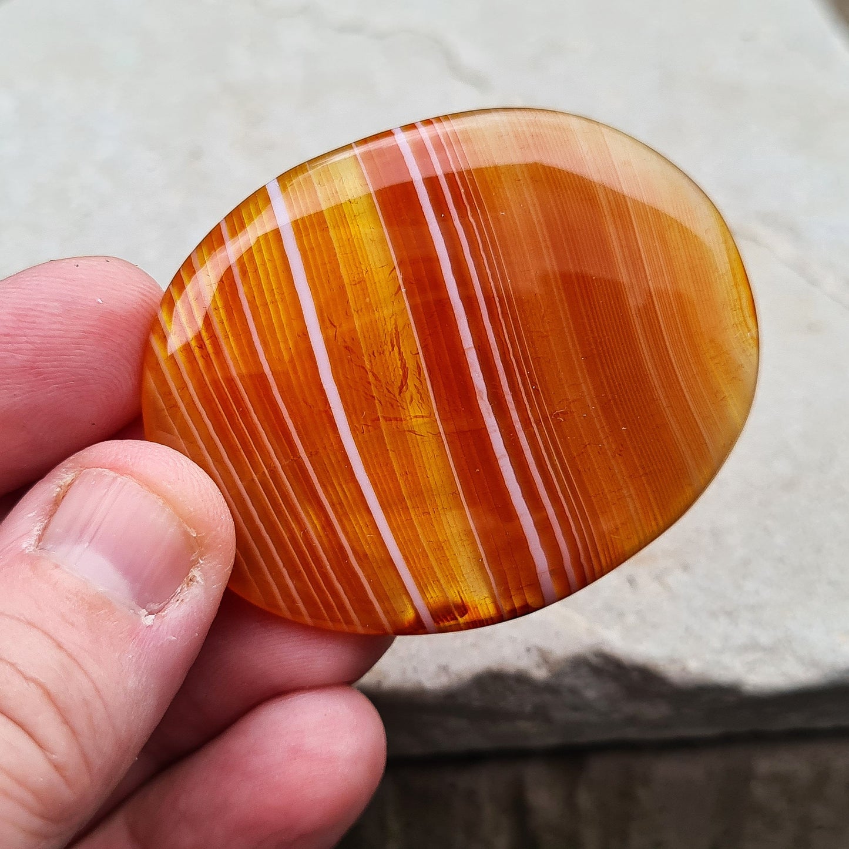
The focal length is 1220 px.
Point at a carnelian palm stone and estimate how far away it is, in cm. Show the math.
Pixel: (453, 368)
Edges: (190, 457), (742, 270)
Apparent size = √((742 − 190)² + (457 − 270)²) = 583 px
True size ≈ 5.7 cm
Distance from the camera = focal length × true size ÷ apparent size = 1220 × 5.7 ÷ 583 = 11.9 cm
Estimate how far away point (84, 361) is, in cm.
13.4
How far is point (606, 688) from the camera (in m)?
0.153
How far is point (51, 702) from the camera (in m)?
0.107
